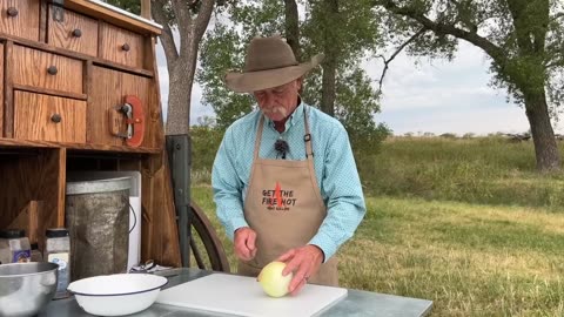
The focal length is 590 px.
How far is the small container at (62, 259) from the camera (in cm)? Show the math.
Edge pixels: (57, 228), (59, 298)
True span: about 18.5 cm
Span in pixels = sqrt((59 - 57)^2 + (298 - 228)^2) = 70 px
Depth = focal length * true span / span in pixels = 590 * 18.5 / 70 = 155.9 cm
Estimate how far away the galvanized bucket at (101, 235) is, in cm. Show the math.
Edge pixels: (97, 179), (101, 275)
True span: about 27.8 cm
Span in pixels = sqrt((101 - 97)^2 + (275 - 179)^2) = 96 px
Depth = focal length * true span / span in pixels = 590 * 27.8 / 96 = 170.9 cm
